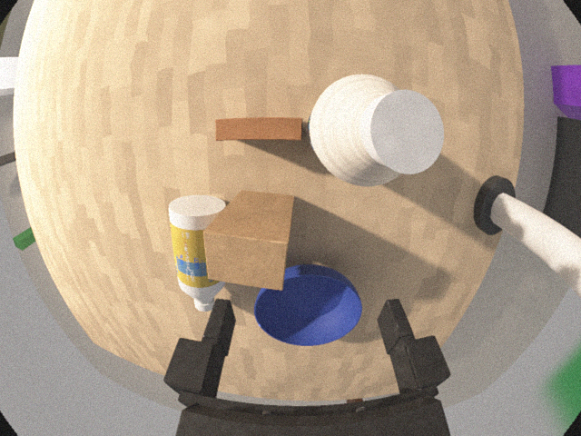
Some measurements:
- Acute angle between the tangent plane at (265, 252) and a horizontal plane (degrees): 0 deg
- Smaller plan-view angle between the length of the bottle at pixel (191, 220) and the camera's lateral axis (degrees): 82 deg
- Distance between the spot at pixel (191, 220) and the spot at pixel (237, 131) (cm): 9.4 centimeters
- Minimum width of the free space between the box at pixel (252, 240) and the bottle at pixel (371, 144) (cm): 5.4 centimeters
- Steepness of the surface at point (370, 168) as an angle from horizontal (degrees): 59 deg
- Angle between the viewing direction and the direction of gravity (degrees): 23 deg
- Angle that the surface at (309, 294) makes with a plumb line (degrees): 90 deg
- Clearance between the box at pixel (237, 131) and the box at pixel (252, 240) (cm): 5.9 centimeters
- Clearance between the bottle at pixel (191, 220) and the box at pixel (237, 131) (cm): 7.1 centimeters
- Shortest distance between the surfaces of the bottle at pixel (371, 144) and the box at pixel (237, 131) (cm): 0.4 centimeters
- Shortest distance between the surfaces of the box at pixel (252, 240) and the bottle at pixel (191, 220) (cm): 1.1 centimeters
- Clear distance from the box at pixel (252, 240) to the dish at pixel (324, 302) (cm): 3.3 centimeters
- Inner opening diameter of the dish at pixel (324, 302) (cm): 13.5 centimeters
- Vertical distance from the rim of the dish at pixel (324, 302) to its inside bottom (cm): 4.2 centimeters
